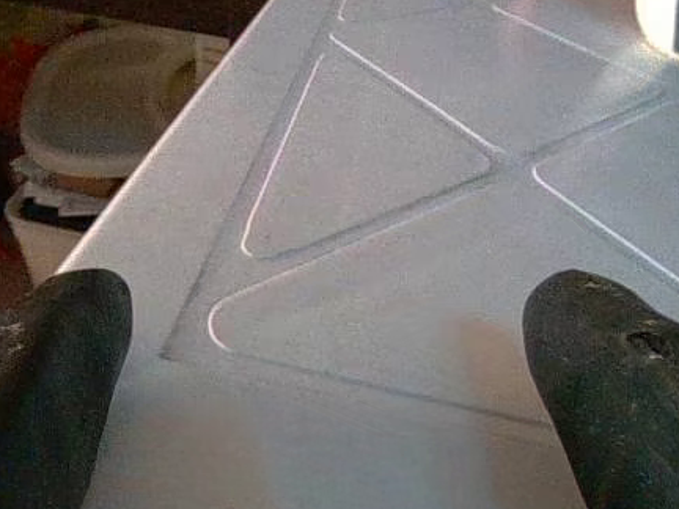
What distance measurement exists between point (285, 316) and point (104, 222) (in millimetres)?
46

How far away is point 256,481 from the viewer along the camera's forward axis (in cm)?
9.1

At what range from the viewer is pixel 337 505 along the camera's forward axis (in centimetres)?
9.0

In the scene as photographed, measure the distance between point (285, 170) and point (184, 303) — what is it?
0.05 metres

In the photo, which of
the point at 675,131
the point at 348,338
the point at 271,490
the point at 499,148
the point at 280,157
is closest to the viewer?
the point at 271,490

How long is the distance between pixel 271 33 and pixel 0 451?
20.3cm

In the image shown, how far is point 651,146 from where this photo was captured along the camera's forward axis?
0.668 ft

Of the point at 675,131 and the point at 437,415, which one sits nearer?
the point at 437,415

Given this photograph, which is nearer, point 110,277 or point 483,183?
point 110,277

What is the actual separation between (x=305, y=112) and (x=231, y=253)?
0.07 metres

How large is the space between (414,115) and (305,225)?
0.07 meters

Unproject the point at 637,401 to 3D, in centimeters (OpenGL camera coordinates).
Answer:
(3.2, -1.6, -7.2)

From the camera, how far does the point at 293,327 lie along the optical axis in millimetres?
117

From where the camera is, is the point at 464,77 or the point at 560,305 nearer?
the point at 560,305

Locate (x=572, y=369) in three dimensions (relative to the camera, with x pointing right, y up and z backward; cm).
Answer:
(3.1, -1.5, -8.7)

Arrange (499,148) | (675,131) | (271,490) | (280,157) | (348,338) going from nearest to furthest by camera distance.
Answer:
1. (271,490)
2. (348,338)
3. (280,157)
4. (499,148)
5. (675,131)

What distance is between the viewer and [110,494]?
85 millimetres

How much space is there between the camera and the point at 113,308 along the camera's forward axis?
9.2 cm

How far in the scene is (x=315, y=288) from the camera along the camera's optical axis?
4.98 inches

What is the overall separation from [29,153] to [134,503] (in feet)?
2.76

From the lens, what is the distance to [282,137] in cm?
17.2

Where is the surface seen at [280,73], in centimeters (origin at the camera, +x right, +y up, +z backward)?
(-1.9, 5.9, -20.7)

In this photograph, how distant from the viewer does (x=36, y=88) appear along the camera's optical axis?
34.32 inches
